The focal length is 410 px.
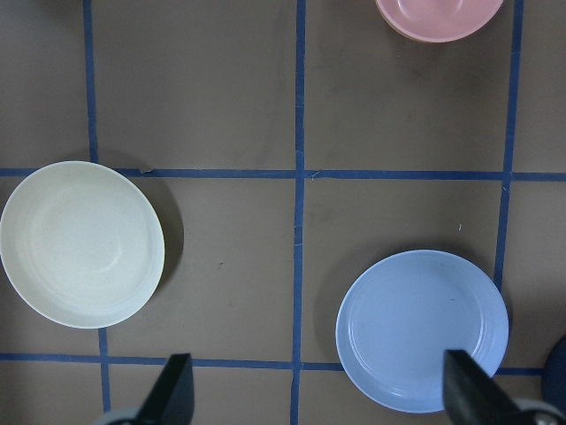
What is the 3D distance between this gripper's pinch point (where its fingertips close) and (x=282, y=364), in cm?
38.5

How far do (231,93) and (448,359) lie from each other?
40.1cm

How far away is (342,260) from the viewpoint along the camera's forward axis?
19.62 inches

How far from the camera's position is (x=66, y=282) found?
51.0 cm

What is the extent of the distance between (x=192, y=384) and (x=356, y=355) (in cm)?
39.8

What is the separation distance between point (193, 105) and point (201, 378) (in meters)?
0.34

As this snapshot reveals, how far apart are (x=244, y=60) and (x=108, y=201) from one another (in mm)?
231

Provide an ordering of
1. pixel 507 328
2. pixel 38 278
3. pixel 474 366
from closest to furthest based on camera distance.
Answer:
pixel 474 366, pixel 507 328, pixel 38 278

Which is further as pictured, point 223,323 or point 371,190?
point 223,323

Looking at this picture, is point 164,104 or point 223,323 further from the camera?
point 223,323

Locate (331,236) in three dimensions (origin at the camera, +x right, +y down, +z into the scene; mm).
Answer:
(56, 29, 495)

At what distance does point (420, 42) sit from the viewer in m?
0.46

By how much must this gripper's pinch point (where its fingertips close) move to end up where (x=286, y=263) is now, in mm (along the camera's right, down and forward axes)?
(-10, 4, 342)

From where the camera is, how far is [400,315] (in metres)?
0.50

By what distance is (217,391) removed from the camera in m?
0.53

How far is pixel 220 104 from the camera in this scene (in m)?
0.48

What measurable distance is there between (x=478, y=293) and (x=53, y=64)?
1.863ft

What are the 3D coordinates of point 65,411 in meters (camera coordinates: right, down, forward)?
(-0.293, 0.264, 0.544)

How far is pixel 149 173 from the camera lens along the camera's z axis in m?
0.49

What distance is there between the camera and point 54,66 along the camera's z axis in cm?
48.1

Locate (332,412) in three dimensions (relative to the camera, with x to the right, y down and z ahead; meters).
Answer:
(0.060, 0.256, 0.527)

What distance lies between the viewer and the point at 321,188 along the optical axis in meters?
0.49

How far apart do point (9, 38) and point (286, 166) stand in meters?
0.36

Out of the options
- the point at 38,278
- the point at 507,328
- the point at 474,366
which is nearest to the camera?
the point at 474,366

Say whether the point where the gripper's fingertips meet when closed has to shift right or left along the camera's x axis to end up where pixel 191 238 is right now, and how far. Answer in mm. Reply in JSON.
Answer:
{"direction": "left", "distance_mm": 126}

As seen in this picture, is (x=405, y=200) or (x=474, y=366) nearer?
(x=474, y=366)

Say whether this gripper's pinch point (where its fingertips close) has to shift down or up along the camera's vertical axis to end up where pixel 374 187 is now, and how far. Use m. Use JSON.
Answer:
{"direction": "up", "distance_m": 0.087}
